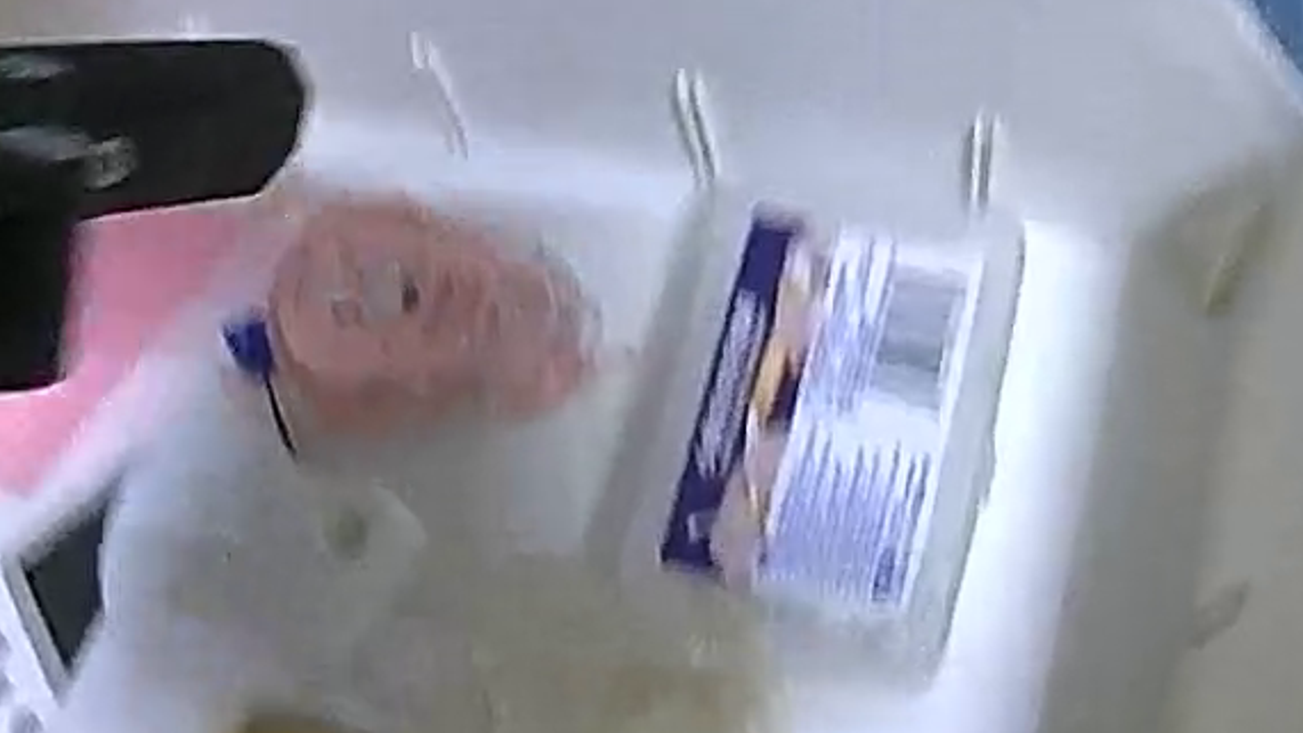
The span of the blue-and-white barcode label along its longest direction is 7 cm.
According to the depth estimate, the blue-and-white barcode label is 24 cm from the camera.
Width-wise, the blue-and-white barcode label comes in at 4 cm.
